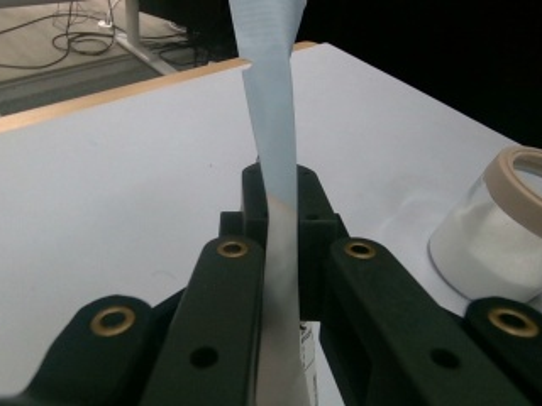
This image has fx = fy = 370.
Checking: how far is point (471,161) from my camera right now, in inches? 16.8 in.
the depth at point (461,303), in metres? 0.277 m.
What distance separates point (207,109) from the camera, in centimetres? 38.7 cm.
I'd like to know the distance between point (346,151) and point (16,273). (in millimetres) 305 mm.
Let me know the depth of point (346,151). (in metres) 0.385 m.
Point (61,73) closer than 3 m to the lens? Yes.
